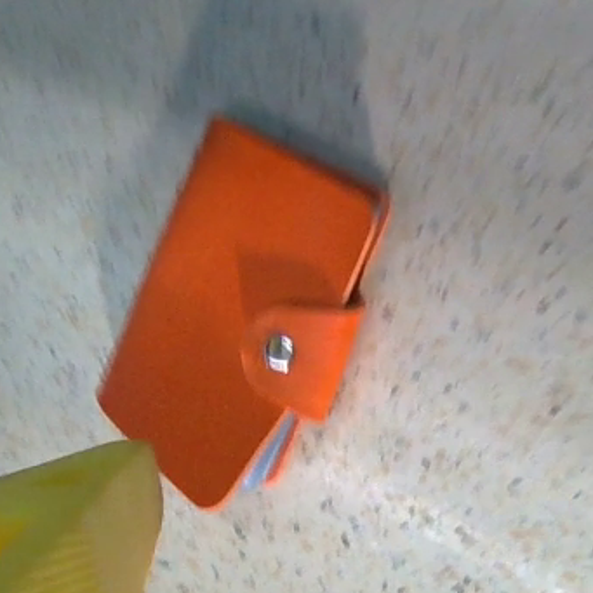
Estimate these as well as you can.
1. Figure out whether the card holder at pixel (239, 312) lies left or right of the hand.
left
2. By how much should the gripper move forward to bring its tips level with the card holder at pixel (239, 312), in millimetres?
103
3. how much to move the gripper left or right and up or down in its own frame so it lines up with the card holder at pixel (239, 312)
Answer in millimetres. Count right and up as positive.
-44, -43
